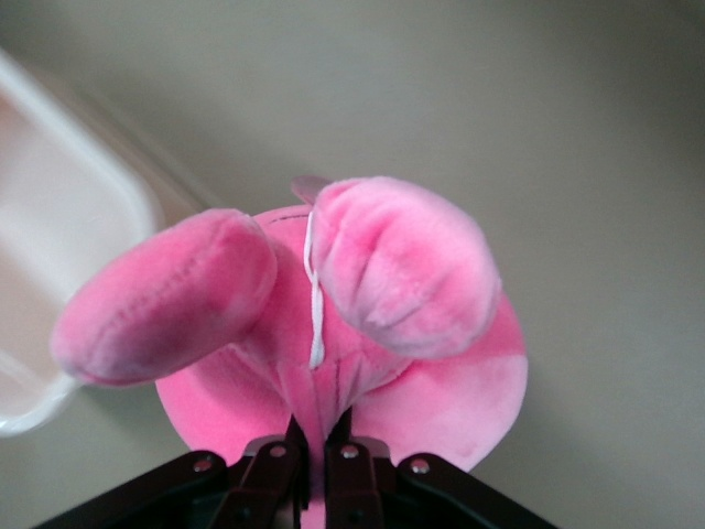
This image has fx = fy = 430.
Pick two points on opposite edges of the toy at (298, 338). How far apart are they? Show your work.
True span ≈ 16.5 cm
Endpoints: (77, 376), (509, 302)
Apparent span = √((509 − 77)² + (376 − 302)²) = 438 px
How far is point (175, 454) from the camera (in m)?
0.459
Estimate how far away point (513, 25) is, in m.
0.372
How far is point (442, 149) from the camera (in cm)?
38.9
